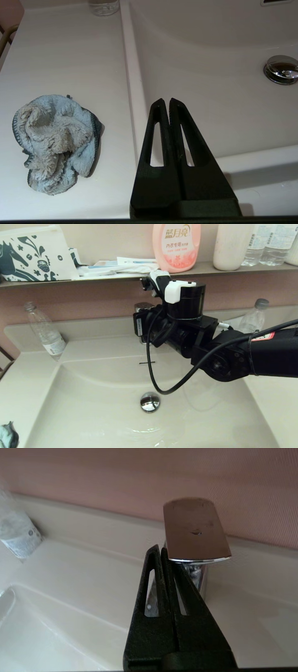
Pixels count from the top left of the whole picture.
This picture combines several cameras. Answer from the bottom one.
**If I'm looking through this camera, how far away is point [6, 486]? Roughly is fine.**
That's 0.32 meters.

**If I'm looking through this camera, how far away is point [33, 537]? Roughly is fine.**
That's 0.37 meters.

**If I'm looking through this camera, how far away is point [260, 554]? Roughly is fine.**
That's 0.20 meters.

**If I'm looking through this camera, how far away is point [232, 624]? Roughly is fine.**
That's 0.23 meters.

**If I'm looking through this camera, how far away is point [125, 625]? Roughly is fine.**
That's 0.25 meters.

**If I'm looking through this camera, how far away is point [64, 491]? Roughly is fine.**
That's 0.29 meters.

